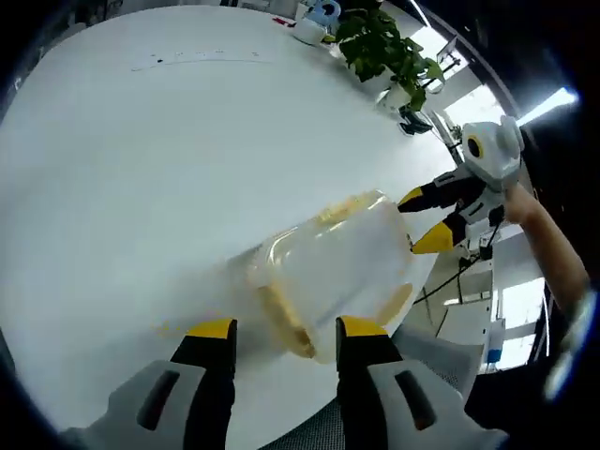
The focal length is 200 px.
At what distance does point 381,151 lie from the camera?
1.331 ft

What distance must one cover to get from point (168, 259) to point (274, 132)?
0.213 metres

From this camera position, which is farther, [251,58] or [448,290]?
[448,290]

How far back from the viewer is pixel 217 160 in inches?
8.08

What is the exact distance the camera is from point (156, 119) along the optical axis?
17.6cm

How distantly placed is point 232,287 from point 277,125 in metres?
0.230

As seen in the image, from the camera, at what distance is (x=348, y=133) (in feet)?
1.166

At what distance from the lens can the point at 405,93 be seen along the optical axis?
43.4 centimetres

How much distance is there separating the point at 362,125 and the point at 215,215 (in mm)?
394

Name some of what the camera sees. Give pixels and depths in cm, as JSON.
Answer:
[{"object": "white pot", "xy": [377, 82], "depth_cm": 46.2}]

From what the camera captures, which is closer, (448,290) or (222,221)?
(222,221)

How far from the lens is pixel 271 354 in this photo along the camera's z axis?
17.2 cm

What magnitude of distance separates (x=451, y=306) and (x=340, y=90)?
3.135 m

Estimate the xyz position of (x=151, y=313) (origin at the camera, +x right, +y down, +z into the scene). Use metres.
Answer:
(-0.127, 0.077, 0.130)

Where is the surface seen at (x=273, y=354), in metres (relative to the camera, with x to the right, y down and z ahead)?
(-0.022, 0.131, 0.173)

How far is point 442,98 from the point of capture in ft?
10.353

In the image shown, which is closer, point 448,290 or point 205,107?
point 205,107

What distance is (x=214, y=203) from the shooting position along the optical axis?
19.1 centimetres
